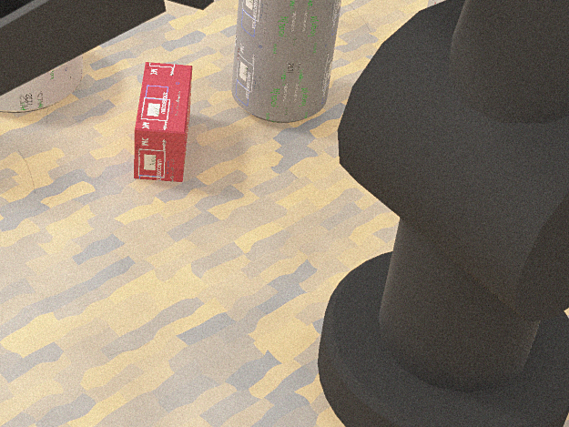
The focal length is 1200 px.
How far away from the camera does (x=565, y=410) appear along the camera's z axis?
580 millimetres

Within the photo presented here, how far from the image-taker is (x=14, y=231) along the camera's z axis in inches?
26.68

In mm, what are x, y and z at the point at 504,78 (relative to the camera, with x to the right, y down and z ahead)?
(86, -53, 470)

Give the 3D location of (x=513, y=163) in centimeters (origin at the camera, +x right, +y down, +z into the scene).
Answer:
(9.0, -2.0, 47.2)

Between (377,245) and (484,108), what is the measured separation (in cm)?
22.6

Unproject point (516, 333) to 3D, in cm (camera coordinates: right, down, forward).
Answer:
(10.7, 5.5, 55.5)

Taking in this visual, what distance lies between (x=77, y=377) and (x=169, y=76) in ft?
0.697

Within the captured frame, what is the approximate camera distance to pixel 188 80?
2.404ft

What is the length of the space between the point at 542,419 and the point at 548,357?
0.039m

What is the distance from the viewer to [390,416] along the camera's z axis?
565 mm

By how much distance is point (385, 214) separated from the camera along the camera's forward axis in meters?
0.718

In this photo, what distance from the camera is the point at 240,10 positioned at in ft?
2.406

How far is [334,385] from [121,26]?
308 mm

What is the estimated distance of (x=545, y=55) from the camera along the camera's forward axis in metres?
0.459

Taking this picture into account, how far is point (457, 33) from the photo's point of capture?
0.496m

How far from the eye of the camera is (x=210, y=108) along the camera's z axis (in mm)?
778
